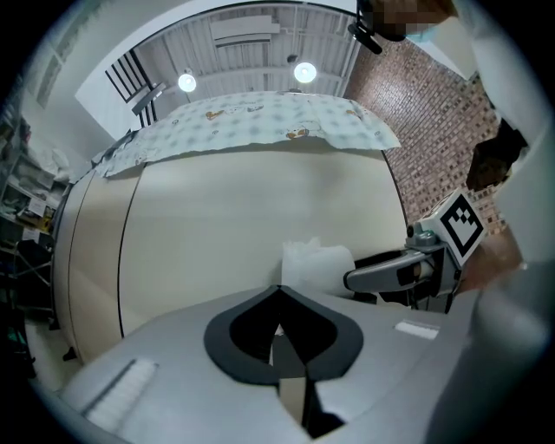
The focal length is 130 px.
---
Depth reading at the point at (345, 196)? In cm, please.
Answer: 30.5cm
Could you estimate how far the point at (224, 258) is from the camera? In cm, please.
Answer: 26.5cm
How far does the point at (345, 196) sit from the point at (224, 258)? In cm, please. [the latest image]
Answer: 32.2cm
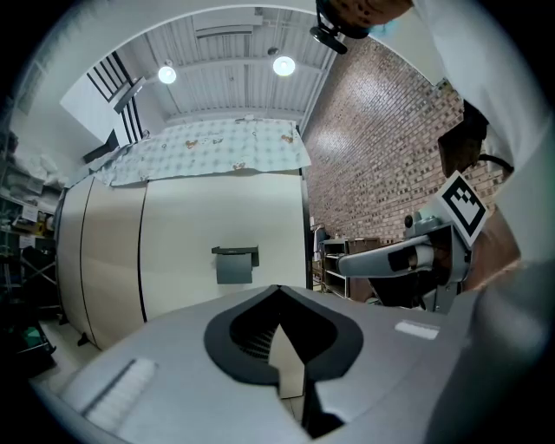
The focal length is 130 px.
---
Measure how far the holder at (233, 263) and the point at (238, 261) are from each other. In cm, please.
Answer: 2.1cm
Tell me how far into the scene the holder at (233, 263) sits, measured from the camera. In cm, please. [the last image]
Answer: 45.0cm
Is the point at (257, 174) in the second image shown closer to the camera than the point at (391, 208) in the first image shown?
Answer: No
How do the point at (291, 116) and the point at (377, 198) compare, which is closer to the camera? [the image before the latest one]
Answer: The point at (377, 198)
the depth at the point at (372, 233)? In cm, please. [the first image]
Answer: 27.7cm
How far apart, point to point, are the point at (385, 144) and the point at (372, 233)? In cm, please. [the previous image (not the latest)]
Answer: 32.3cm
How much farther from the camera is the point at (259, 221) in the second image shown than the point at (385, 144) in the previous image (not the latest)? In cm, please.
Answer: 27.4cm
